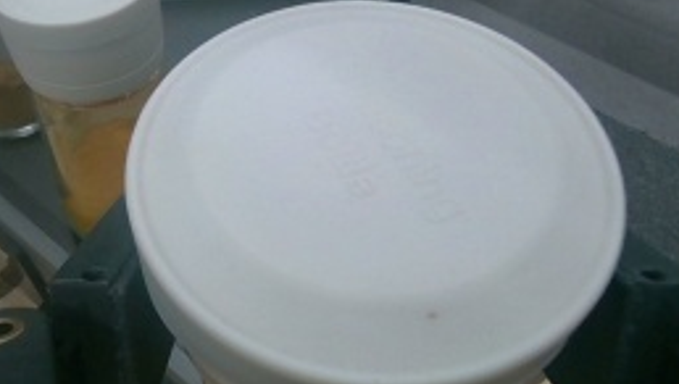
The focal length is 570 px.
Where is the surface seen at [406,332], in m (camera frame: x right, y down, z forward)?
(0.006, 0.013, 0.055)

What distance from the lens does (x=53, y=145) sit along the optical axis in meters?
0.213

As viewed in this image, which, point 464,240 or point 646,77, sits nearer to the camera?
point 464,240

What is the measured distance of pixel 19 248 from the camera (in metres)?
0.260

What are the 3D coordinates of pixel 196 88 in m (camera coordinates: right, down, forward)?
(-0.018, -0.013, 0.072)

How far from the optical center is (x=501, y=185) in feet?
0.217

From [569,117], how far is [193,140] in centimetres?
4.6

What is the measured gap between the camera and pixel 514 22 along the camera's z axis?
159.0cm

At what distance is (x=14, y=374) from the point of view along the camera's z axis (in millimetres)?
57

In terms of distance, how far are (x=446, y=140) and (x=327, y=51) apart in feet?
0.068

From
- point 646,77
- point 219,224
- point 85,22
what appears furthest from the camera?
point 646,77

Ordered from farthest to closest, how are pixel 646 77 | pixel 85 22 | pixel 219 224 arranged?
pixel 646 77
pixel 85 22
pixel 219 224

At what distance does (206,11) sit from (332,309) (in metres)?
0.353

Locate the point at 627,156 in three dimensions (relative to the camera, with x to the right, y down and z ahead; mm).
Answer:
(639, -80, 1321)

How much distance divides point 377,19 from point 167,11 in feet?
1.064

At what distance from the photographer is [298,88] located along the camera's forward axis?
0.239 feet

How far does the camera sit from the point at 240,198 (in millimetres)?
63

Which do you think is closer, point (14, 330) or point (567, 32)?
point (14, 330)

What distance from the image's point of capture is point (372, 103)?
2.83 inches

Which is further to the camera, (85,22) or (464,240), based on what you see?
(85,22)

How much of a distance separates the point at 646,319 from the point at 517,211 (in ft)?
0.080

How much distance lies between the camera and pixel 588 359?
0.081m
